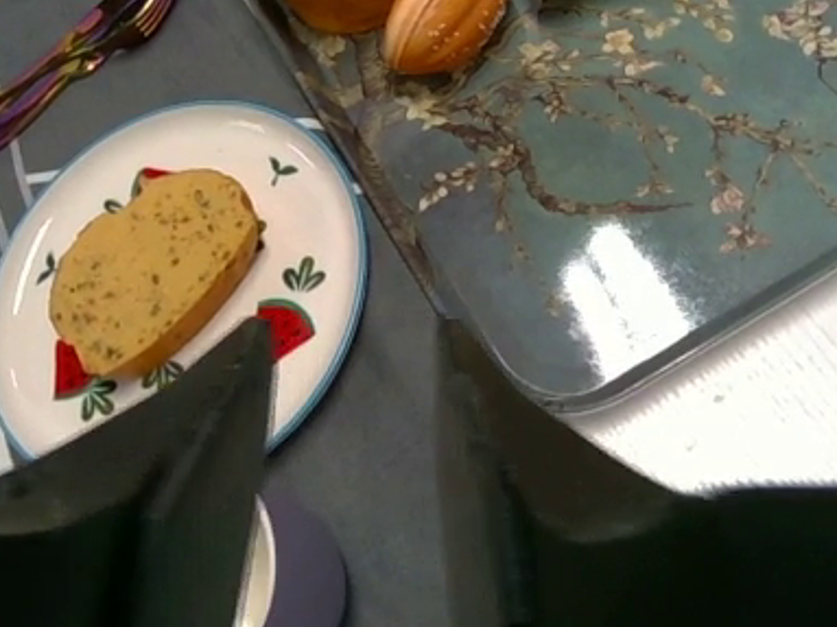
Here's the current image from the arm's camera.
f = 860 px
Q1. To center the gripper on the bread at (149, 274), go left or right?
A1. Left.

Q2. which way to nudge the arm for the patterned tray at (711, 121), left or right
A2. That's right.

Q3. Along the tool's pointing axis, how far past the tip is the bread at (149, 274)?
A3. Approx. 16.3 centimeters.

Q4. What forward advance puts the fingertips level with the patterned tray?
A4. Approximately 20.6 centimeters.

